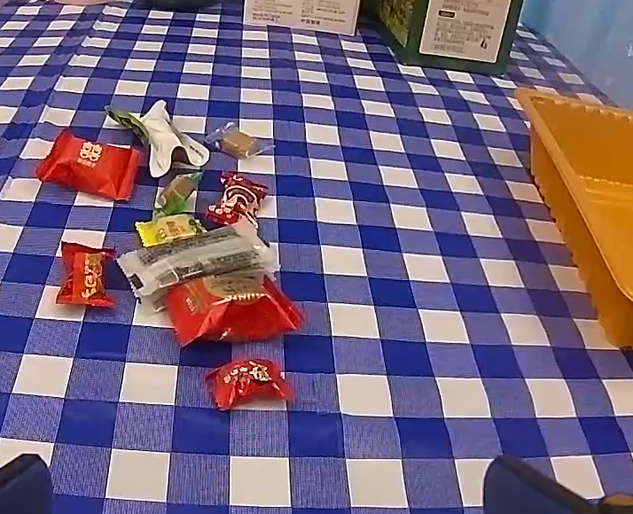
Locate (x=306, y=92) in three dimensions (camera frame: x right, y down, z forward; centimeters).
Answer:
(-0.8, -15.4, 60.5)

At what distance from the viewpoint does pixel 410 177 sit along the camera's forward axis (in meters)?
0.52

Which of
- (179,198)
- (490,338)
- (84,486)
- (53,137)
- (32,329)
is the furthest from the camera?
(53,137)

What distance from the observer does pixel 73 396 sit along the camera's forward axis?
12.19 inches

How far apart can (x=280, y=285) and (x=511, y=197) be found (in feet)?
0.75

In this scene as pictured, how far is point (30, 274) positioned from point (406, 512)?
0.832 feet

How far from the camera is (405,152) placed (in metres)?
0.55

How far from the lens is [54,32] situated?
0.65 m

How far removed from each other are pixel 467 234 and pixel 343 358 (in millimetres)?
165

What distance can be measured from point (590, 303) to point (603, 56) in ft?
2.41

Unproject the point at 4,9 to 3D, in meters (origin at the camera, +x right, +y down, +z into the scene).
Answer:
(-0.372, -0.309, 0.702)

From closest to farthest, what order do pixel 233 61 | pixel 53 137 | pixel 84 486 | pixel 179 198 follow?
pixel 84 486, pixel 179 198, pixel 53 137, pixel 233 61

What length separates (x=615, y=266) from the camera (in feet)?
1.19

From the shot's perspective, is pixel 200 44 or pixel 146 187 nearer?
pixel 146 187

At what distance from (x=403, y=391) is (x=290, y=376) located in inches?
2.42

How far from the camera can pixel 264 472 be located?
0.30m

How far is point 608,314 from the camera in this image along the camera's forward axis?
1.301 feet

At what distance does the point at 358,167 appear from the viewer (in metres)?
0.52

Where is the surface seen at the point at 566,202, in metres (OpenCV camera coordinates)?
(0.183, -0.041, 0.459)

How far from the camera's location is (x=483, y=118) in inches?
24.53

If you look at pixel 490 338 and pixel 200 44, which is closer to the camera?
pixel 490 338

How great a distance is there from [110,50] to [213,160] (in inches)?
9.06
